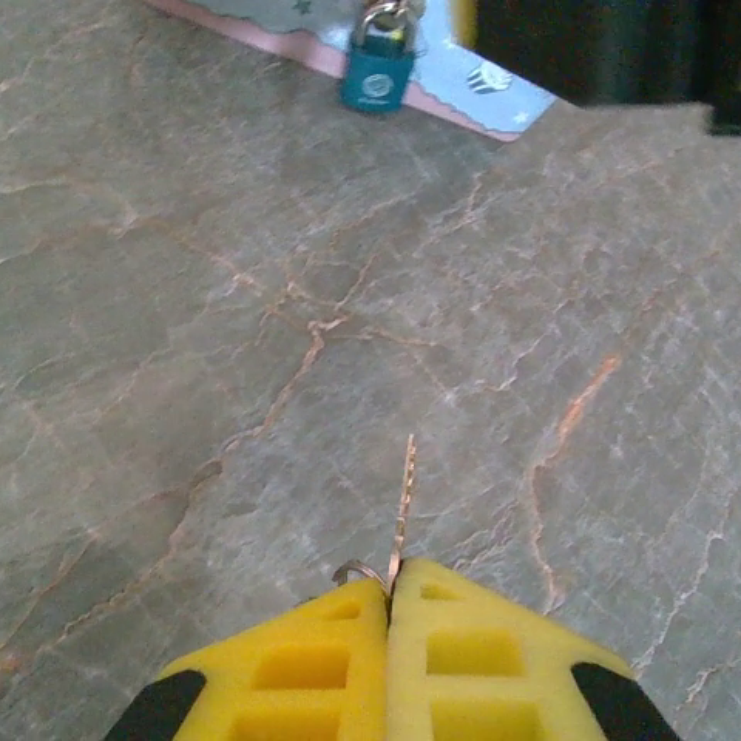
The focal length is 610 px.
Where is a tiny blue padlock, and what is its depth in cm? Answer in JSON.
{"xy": [380, 60], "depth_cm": 21.9}
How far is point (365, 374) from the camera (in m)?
0.204
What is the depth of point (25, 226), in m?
0.171
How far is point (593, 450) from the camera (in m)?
0.239
